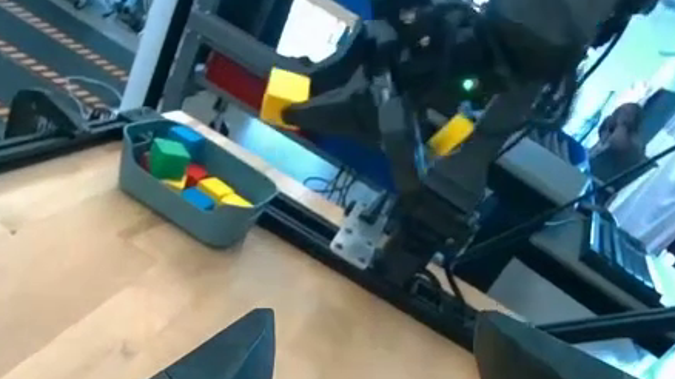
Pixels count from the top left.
the green cube at (168, 157) measured width = 4.0 cm
Distance (the yellow cube at (213, 187), the green cube at (168, 157)) = 5.6 cm
the yellow cube at (213, 187) distance to camera = 52.3 cm
farther target (the green cube at (168, 157), the yellow block at (288, 85)) = the green cube
